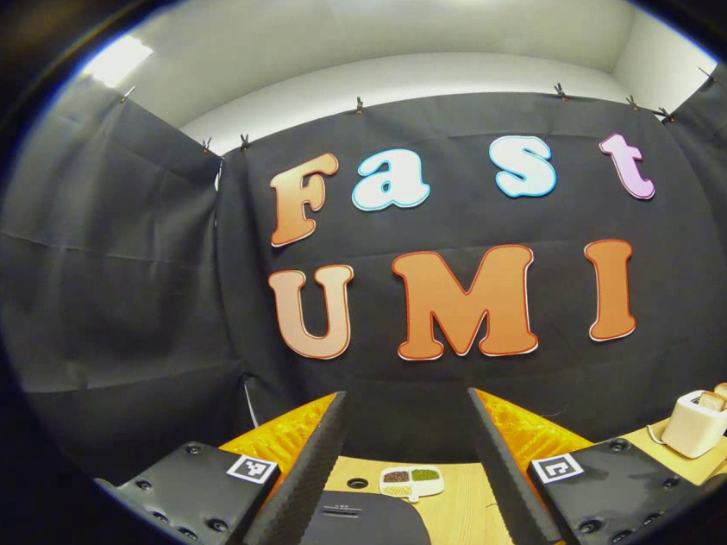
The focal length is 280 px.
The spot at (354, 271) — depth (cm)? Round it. 76
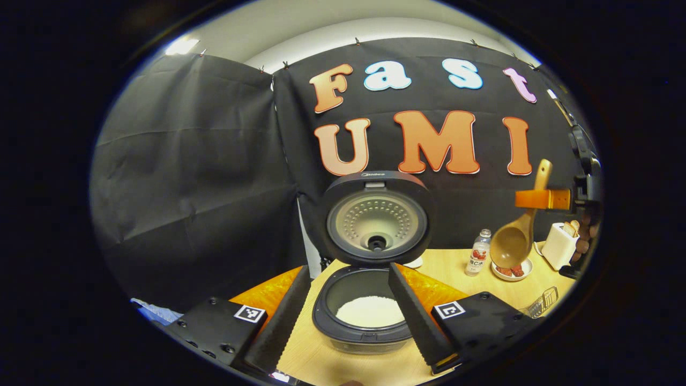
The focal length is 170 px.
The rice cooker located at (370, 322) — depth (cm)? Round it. 29
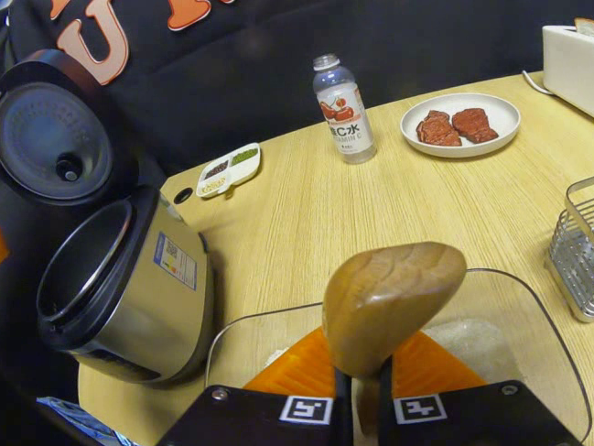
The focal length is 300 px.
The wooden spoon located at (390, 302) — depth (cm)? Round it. 7
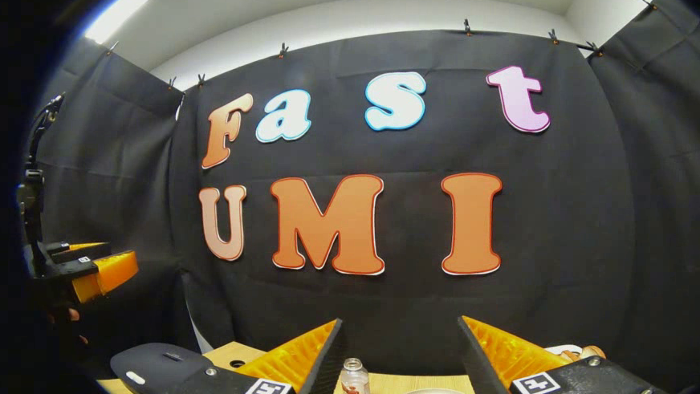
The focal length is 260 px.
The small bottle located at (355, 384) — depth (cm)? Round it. 40
